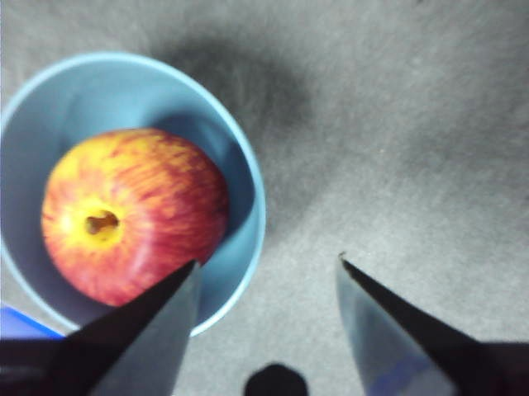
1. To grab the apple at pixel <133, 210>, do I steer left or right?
It's left for the apple at pixel <133, 210>.
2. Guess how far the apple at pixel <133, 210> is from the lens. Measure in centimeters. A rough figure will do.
Close to 14 centimetres.
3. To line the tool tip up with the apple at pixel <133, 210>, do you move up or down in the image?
I'd say up.
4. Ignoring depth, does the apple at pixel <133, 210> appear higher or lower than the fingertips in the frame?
In the frame, the apple at pixel <133, 210> appears higher than the fingertips.
